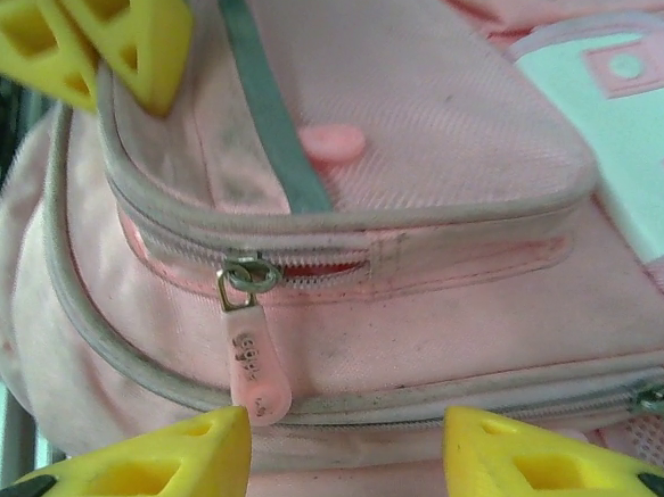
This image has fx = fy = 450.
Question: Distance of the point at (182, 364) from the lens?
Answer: I'd say 122 mm.

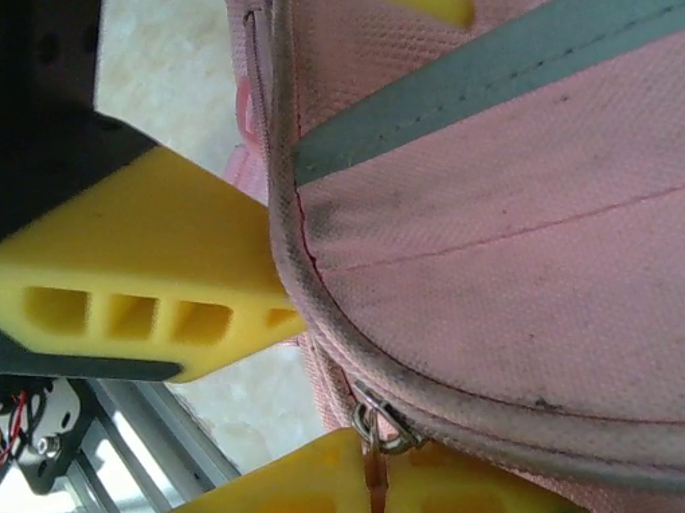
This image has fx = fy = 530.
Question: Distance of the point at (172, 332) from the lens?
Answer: I'd say 99 mm.

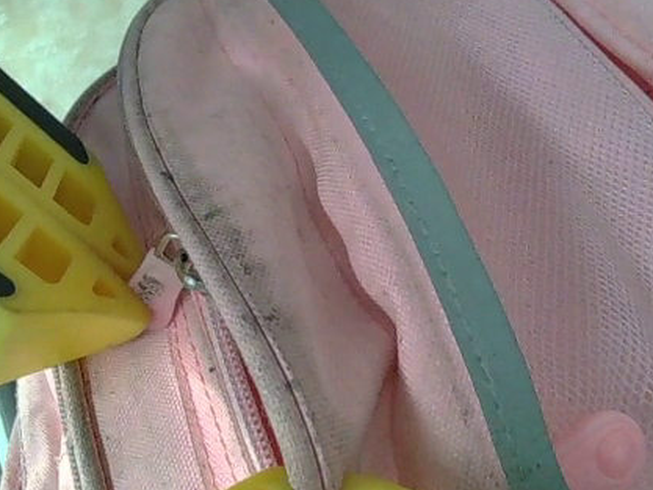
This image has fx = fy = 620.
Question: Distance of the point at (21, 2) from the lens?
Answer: I'd say 478 mm.

